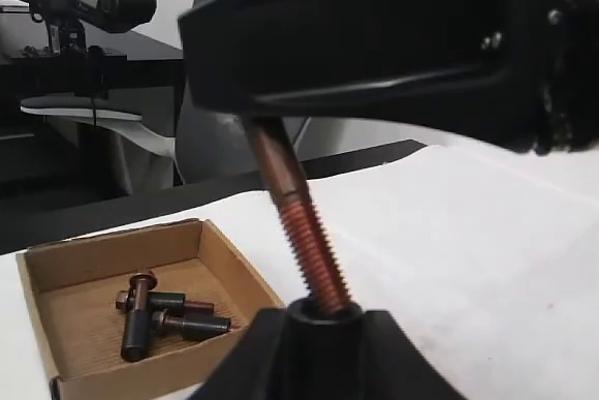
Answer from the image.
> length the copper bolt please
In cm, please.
4.7 centimetres
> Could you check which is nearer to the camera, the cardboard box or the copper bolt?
the copper bolt
